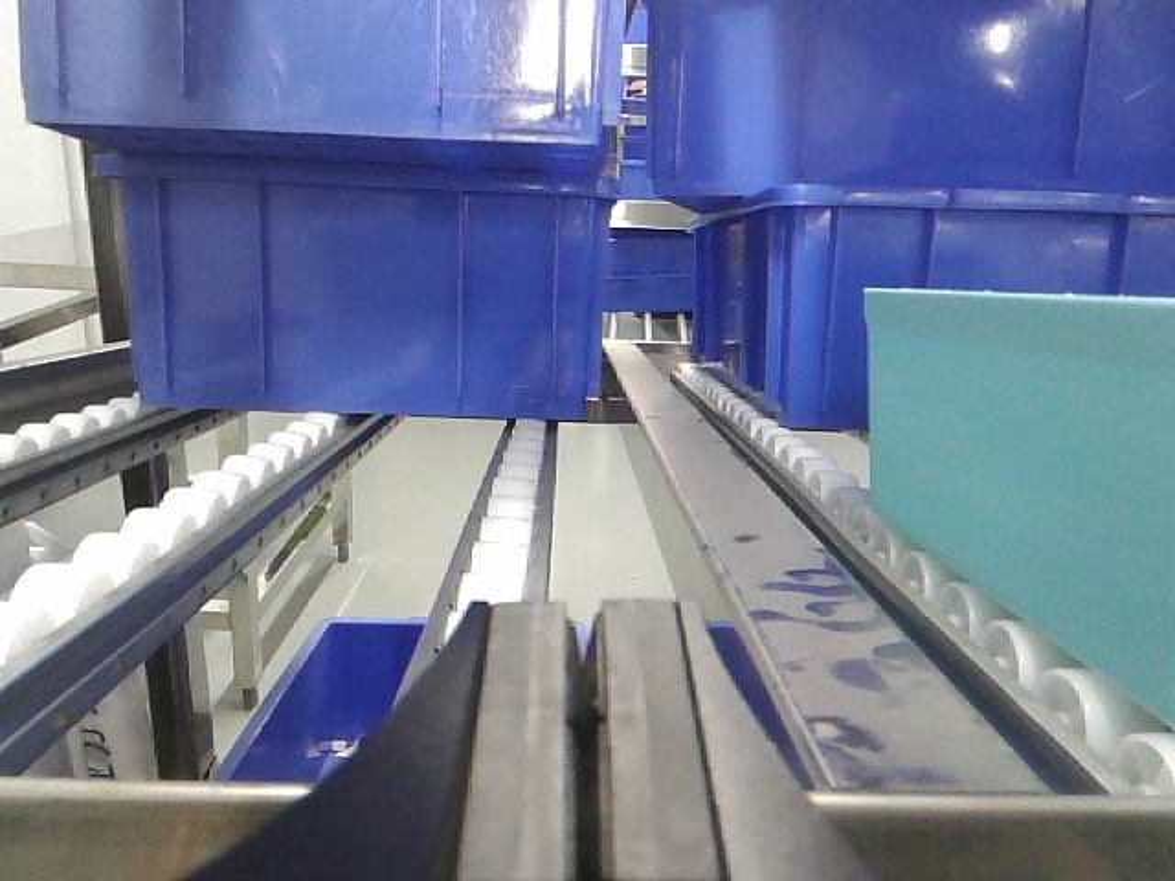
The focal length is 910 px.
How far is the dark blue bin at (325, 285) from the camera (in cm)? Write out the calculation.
Actual span ≈ 31.3 cm
Opposite edges: (131, 280), (599, 294)
Span in the image = √((599 - 131)² + (294 - 280)²) = 468 px
Depth = focal length · actual span / span in the image = 910 · 31.3 / 468 = 60.9 cm
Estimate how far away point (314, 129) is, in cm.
53.0
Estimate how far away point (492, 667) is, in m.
0.093
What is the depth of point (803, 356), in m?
0.636
